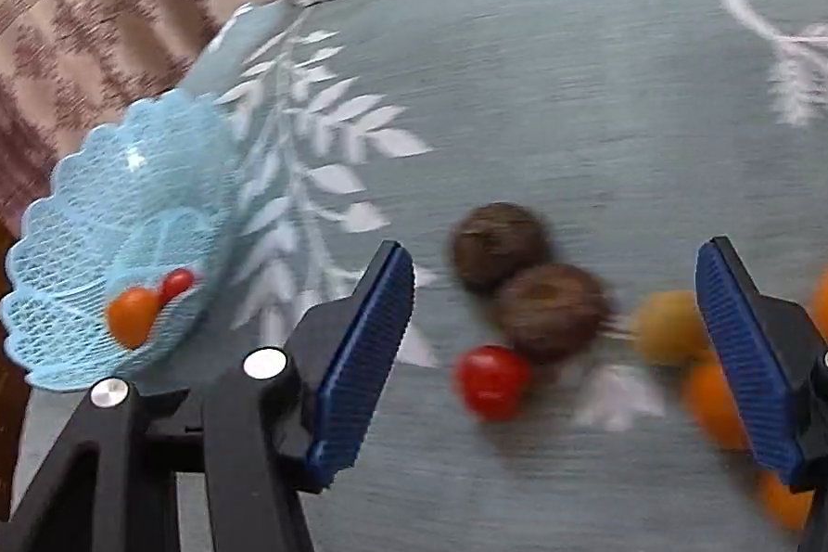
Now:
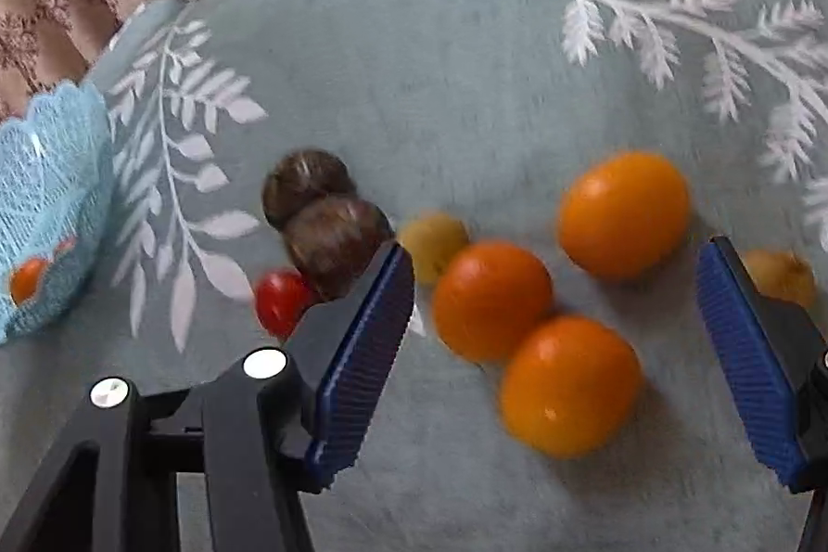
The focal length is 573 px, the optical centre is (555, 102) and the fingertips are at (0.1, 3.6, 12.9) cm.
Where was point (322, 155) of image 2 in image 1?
[515, 210]
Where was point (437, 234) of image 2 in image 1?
[682, 313]
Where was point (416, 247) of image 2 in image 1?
[661, 327]
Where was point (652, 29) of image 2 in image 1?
out of view
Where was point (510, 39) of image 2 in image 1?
[717, 94]
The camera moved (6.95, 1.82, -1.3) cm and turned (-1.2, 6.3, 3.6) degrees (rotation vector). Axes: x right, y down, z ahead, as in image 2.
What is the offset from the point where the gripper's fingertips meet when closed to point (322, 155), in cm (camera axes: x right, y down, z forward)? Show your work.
Match in image 1: (515, 210)
Lens distortion: too large to triangulate
Depth ≈ 24.3 cm
Right of the camera ≈ -10.5 cm
Down from the camera ≈ 2.4 cm
Offset = (right, down, depth) - fingertips = (-10.5, 2.4, 24.3) - (0.1, 3.6, 12.9) = (-10.6, -1.2, 11.4) cm
Would closing now pinch that exact spot? no
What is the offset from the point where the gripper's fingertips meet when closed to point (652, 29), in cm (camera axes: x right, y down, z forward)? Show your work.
Match in image 1: out of view, so can't triangulate
Depth ≈ 26.1 cm
Right of the camera = (x - centre x) · depth / focal length = (652 - 555) · 26.1 / 573 = 4.4 cm
Down from the camera = (y - centre y) · depth / focal length = (29 - 102) · 26.1 / 573 = -3.3 cm
Offset = (right, down, depth) - fingertips = (4.4, -3.3, 26.1) - (0.1, 3.6, 12.9) = (4.3, -6.9, 13.2) cm
Would closing now pinch that exact spot? no
